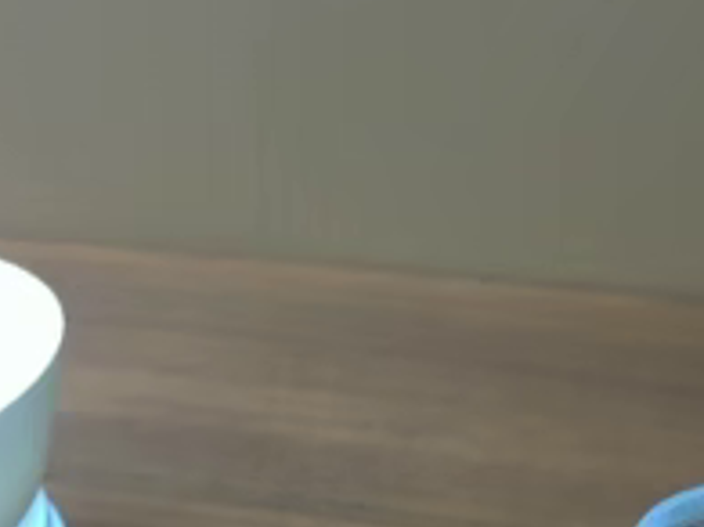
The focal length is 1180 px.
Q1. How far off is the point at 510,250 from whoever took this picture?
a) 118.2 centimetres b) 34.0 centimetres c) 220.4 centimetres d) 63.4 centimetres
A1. d

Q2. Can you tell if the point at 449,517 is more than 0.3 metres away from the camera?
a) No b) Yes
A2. b

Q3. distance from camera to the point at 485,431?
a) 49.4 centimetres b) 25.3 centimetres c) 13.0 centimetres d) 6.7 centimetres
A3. a

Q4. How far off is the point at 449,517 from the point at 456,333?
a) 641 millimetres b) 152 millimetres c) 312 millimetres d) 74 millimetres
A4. b

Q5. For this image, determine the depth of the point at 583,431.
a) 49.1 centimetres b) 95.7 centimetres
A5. a

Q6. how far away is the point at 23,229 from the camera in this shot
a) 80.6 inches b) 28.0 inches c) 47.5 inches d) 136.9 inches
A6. b

